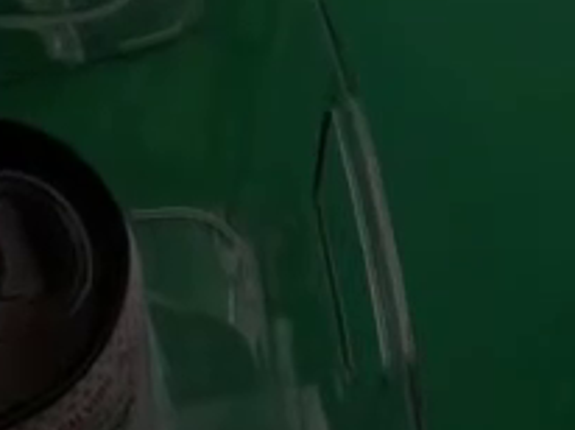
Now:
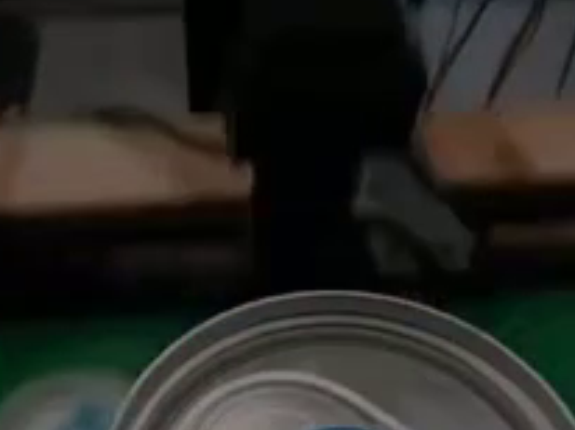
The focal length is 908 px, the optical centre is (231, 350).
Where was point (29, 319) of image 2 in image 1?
out of view
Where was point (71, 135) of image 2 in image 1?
out of view
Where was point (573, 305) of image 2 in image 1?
out of view
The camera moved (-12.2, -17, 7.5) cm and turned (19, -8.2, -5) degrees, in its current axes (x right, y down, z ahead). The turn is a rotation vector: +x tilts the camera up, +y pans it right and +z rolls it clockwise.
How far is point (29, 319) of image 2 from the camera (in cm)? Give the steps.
Match in image 1: out of view, so can't triangulate
Depth ≈ 49.5 cm
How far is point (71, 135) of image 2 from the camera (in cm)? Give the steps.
Match in image 1: out of view, so can't triangulate
Depth ≈ 61.8 cm
